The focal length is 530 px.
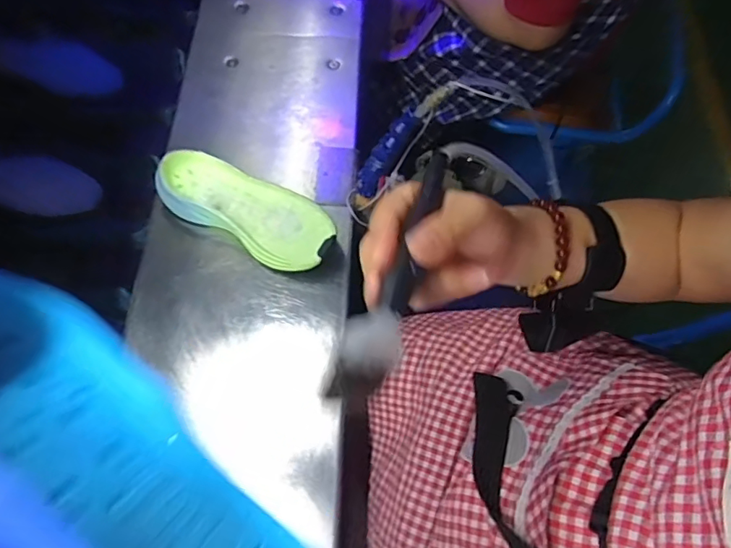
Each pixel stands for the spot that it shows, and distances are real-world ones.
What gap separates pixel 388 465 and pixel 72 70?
0.699 meters

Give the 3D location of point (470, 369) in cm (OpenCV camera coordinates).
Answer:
(11.1, 10.1, 55.1)

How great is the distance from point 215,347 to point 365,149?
2.296 feet

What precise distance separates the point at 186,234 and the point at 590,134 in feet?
2.517

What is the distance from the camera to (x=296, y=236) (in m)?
0.606

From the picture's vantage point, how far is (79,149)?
0.743 meters

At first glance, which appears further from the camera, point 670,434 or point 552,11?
point 552,11

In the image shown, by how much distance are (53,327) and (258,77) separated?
0.606 metres

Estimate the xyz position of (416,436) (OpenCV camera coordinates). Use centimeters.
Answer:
(5.4, 17.0, 54.7)

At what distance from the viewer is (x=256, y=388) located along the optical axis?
572mm

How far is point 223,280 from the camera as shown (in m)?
0.613

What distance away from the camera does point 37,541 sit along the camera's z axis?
0.588ft

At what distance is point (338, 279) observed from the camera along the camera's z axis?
610 millimetres

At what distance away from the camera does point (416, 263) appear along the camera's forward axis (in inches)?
10.01

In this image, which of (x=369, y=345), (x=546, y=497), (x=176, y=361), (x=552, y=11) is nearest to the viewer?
(x=369, y=345)

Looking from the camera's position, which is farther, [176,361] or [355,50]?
[355,50]

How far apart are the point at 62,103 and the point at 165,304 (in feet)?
1.208

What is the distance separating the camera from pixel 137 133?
2.499 ft

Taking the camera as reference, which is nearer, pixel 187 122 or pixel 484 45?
pixel 187 122

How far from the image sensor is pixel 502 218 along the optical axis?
0.294 metres

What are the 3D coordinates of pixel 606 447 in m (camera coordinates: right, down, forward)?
(0.182, 0.131, 0.387)

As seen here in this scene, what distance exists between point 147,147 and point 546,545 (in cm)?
68.9

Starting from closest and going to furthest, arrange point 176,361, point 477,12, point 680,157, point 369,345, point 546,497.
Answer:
point 369,345 → point 546,497 → point 176,361 → point 477,12 → point 680,157
